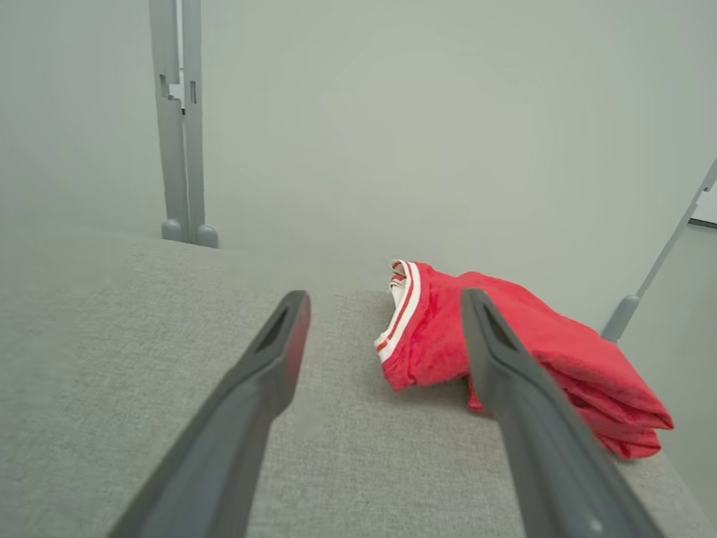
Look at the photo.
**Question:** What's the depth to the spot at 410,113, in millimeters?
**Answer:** 661

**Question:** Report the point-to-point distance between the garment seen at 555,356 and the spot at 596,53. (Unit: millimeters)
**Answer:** 613

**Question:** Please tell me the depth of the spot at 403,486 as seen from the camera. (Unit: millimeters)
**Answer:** 227

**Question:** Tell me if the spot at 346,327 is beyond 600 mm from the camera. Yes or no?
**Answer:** No

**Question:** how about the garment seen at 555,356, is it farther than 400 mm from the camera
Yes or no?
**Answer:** No

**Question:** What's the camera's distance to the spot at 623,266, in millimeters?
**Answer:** 811

